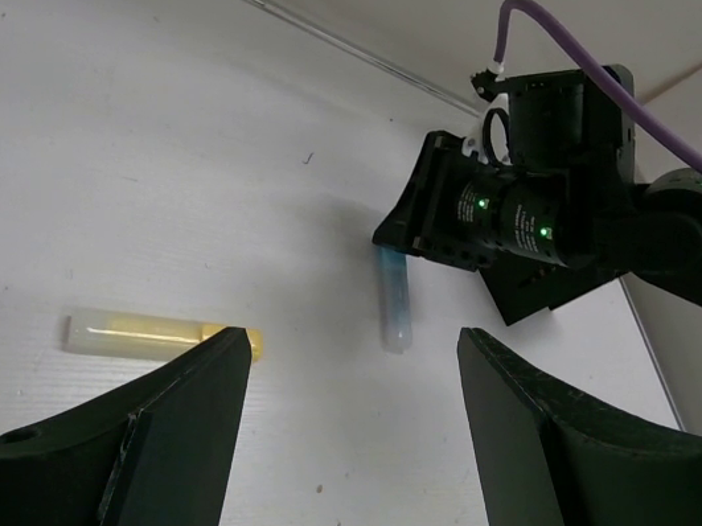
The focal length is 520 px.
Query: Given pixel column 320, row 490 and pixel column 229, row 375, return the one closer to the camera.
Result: Pixel column 229, row 375.
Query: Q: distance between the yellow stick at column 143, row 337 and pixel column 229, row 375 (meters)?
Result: 0.208 m.
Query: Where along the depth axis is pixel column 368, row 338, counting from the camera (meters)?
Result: 0.426 m.
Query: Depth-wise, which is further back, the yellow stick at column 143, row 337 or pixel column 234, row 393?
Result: The yellow stick at column 143, row 337.
